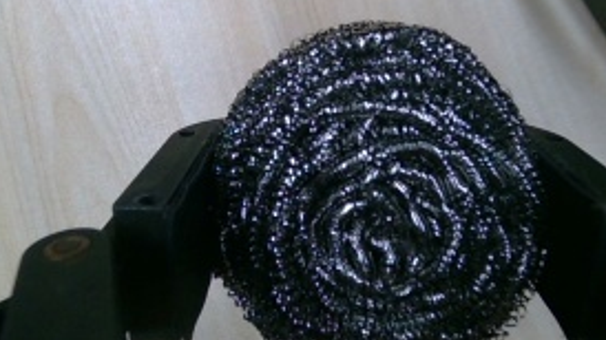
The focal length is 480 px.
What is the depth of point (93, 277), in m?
0.060
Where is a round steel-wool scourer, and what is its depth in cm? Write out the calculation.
Location: (383, 255)
Endpoints: (219, 208), (535, 194)
Size in the image = √((535 − 219)² + (208 − 194)²) = 316 px
True size ≈ 5.1 cm
Distance from the camera = focal length × true size ÷ size in the image = 480 × 5.1 ÷ 316 = 7.7 cm
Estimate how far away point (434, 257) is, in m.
0.073
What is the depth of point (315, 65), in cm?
7.6
